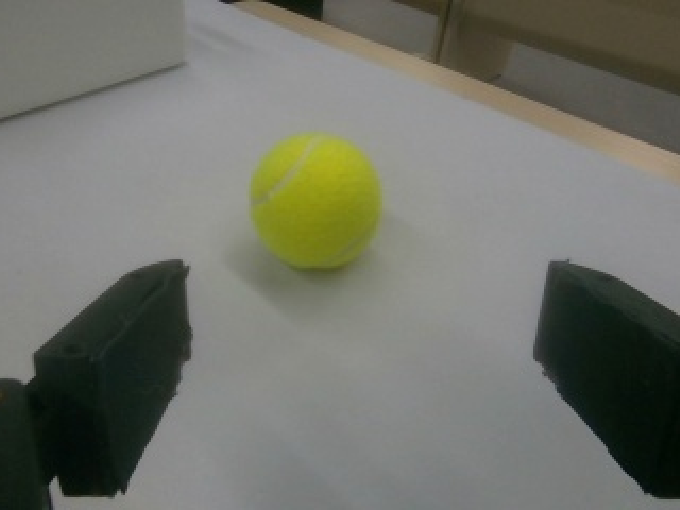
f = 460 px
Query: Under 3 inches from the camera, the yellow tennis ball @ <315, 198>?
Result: No.
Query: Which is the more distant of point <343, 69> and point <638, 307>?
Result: point <343, 69>
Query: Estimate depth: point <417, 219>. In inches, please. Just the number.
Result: 11.2
